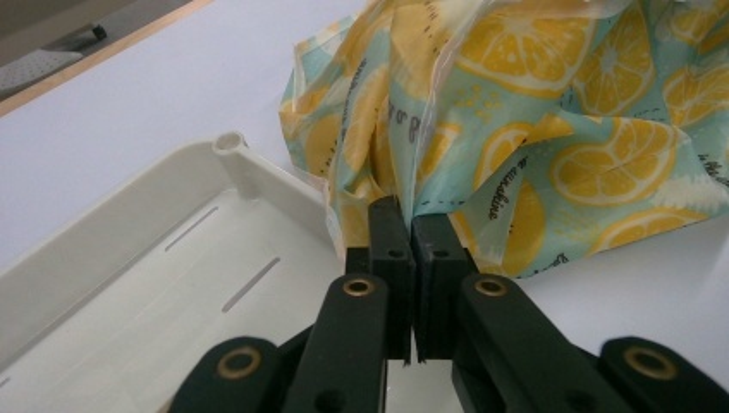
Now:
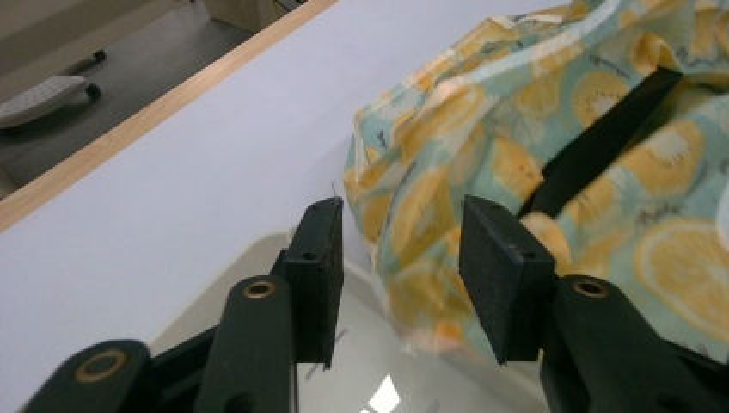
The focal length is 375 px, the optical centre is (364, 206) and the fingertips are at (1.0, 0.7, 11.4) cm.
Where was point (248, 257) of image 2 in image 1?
[171, 162]
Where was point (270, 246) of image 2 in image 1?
[196, 154]
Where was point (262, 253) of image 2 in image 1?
[189, 162]
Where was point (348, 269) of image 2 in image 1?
[267, 170]
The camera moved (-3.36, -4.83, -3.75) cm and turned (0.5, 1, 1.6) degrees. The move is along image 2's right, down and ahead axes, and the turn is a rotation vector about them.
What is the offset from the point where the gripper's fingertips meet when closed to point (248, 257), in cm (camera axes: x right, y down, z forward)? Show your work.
In image 1: (171, 162)
Lens distortion: small
Without the rotation = (171, 162) rotated by (-0.5, -1, -1.6) degrees = (162, 170)
Disparity in y = 170 - 257 = -87 px
Pixels from centre = 170 - 206 = -36 px
Depth = (focal length · move down - pixels from centre · move ahead) / disparity = (375 · (-4.83) - (-36) · (-3.75)) / (-87) = (-1811.25 - 135) / (-87) = -1946.25 / (-87) = 22.4 cm
Right of the camera = (x - centre x) · depth / focal length = (248 - 364) · 22.4 / 375 = -6.9 cm
Down from the camera = (y - centre y) · depth / focal length = (257 - 206) · 22.4 / 375 = 3.0 cm
Offset = (right, down, depth) - fingertips = (-6.9, 3.0, 22.4) - (1.0, 0.7, 11.4) = (-7.9, 2.3, 11.0) cm
Between the fingers? no
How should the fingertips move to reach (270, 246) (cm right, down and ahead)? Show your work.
In image 1: (196, 154)
Lens distortion: small
Without the rotation = (196, 154) rotated by (-0.5, -1, -1.6) degrees = (187, 162)
Disparity in y = 162 - 246 = -84 px
Pixels from centre = 162 - 206 = -44 px
Depth = (focal length · move down - pixels from centre · move ahead) / disparity = (375 · (-4.83) - (-44) · (-3.75)) / (-84) = (-1811.25 - 165) / (-84) = -1976.25 / (-84) = 23.5 cm
Right of the camera = (x - centre x) · depth / focal length = (270 - 364) · 23.5 / 375 = -5.9 cm
Down from the camera = (y - centre y) · depth / focal length = (246 - 206) · 23.5 / 375 = 2.5 cm
Offset = (right, down, depth) - fingertips = (-5.9, 2.5, 23.5) - (1.0, 0.7, 11.4) = (-6.9, 1.8, 12.1) cm
Between the fingers? no
